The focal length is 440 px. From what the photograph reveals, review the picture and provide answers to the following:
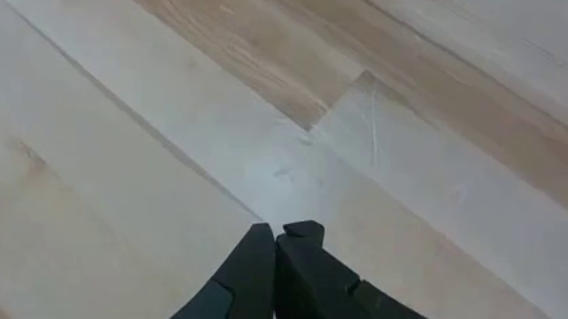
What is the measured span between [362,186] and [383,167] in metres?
0.013

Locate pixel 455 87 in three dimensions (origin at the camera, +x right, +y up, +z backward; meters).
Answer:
(0.078, 0.033, -0.215)

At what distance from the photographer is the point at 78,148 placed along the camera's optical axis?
0.186 metres

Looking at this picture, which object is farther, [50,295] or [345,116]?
[345,116]

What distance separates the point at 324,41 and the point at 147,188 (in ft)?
0.360

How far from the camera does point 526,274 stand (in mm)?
185

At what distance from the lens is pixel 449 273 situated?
18.2cm

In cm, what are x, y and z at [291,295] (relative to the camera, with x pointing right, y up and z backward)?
(0.1, -2.5, -8.2)

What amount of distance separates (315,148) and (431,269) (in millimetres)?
67

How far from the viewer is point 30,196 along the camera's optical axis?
0.579ft

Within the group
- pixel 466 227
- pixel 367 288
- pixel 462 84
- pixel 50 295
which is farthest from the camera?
pixel 462 84

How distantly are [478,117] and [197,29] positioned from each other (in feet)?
0.451

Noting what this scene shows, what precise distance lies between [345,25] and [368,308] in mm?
181

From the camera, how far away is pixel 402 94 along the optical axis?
0.692ft

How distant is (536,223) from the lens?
19.3 cm

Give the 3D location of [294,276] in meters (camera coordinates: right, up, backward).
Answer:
(0.002, -0.021, -0.080)

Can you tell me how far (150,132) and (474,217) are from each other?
14.3 centimetres

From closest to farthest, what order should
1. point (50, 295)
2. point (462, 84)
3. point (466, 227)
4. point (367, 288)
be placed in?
point (367, 288) < point (50, 295) < point (466, 227) < point (462, 84)

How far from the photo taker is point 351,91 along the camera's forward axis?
20.9cm

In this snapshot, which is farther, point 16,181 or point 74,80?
point 74,80

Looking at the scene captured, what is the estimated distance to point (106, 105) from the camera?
0.195 metres

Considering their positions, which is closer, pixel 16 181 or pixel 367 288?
pixel 367 288

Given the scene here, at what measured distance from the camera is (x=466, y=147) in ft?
0.668
